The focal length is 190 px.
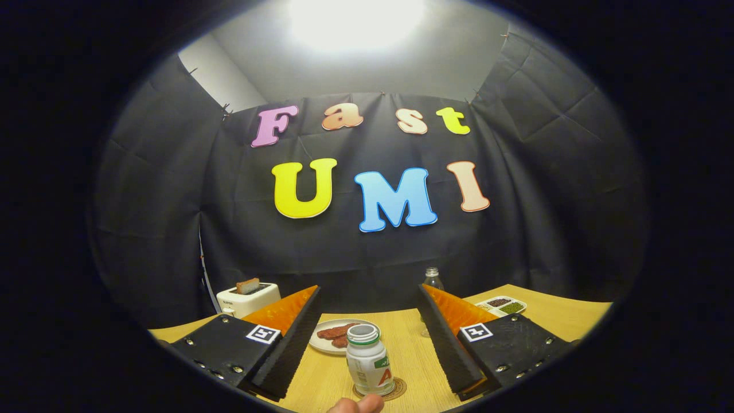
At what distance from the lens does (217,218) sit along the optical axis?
0.638 metres

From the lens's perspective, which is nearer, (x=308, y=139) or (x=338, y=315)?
(x=338, y=315)

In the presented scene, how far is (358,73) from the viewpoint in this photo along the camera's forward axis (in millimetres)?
1142

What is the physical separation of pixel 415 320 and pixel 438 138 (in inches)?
36.98

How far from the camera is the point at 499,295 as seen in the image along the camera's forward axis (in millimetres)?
532

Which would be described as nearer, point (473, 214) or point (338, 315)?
point (338, 315)

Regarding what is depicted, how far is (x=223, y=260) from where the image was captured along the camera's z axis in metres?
0.616

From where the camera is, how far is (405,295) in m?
0.681

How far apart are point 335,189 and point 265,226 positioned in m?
0.345

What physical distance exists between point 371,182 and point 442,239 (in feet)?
1.329

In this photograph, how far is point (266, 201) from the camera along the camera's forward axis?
0.710 meters

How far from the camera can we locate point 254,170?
735 mm

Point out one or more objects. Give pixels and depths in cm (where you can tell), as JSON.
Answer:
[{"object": "coaster", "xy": [394, 392]}, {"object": "bottle", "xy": [369, 359]}, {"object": "white toaster", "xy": [248, 297], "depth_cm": 34.3}, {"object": "light wooden table", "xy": [413, 345], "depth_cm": 32.3}]

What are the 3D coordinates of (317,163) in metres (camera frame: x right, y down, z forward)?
(-0.241, -0.254, 0.781)

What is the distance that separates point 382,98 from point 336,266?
1.076 metres

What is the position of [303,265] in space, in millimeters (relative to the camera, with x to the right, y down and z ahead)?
(-271, 232, 674)

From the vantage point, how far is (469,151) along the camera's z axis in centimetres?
84.8
